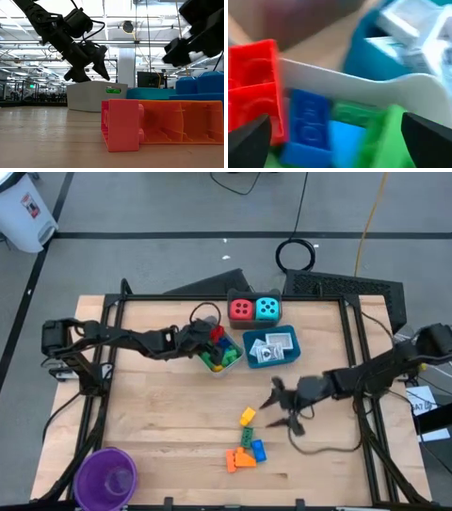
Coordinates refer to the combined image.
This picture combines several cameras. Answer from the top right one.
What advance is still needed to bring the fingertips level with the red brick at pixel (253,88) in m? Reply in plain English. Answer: 0.020 m or so.
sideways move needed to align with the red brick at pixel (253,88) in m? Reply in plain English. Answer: Looks like 0.048 m left.
